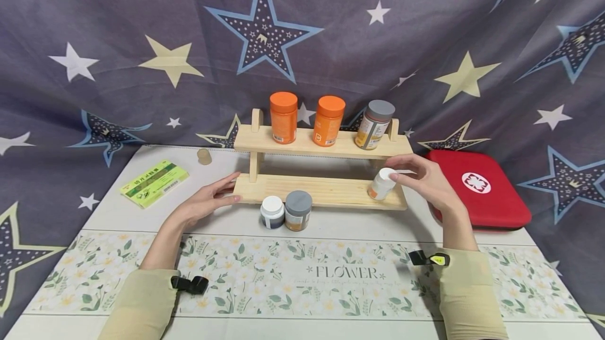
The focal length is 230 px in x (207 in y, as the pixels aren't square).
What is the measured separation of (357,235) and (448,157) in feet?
1.197

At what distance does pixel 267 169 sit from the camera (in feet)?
2.069

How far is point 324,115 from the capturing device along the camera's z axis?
434 mm

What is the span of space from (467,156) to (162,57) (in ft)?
2.545

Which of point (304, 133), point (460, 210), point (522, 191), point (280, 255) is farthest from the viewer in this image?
point (522, 191)

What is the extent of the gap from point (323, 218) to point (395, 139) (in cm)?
26.2

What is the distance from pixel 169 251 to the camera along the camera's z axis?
387 mm

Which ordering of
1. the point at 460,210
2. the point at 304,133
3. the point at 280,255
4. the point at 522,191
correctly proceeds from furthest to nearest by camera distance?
1. the point at 522,191
2. the point at 304,133
3. the point at 280,255
4. the point at 460,210

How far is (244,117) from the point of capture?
0.576 metres

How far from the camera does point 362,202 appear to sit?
51.8 cm

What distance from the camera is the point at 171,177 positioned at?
548mm

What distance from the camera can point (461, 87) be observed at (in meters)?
0.483

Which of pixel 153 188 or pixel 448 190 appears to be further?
pixel 153 188

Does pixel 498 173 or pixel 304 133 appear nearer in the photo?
pixel 304 133

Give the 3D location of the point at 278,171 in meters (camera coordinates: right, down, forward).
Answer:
(-0.082, 0.004, 0.635)

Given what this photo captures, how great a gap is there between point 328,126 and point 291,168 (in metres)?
0.230

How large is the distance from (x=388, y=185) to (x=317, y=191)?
0.154m

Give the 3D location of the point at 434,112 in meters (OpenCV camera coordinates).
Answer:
(0.301, -0.152, 0.543)

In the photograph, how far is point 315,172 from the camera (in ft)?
2.075

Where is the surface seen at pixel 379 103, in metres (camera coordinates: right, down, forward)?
(0.136, -0.140, 0.434)

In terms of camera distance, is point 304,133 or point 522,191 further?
point 522,191

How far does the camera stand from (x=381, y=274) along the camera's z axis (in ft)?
1.507

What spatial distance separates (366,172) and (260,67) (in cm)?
39.7
